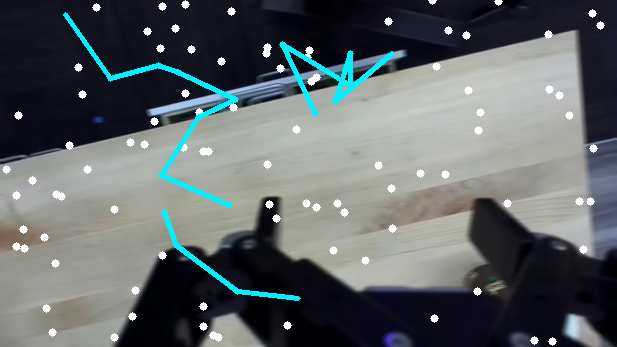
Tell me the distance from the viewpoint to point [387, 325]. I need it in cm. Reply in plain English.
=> Depth: 7.3 centimeters.
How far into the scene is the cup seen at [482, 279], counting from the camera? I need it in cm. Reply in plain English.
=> Maybe 46.6 centimeters.
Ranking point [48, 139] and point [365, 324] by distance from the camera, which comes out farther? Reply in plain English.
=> Point [48, 139] is more distant.
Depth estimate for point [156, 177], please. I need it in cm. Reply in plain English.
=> Approximately 44.8 centimeters.
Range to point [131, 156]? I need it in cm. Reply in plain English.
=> Maybe 44.3 centimeters.
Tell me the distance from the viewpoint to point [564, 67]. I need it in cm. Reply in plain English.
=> Approximately 42.7 centimeters.
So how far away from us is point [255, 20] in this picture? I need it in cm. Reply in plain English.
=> Somewhere near 124.6 centimeters.
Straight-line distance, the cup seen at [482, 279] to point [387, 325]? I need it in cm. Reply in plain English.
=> Around 45.8 centimeters, point to point.
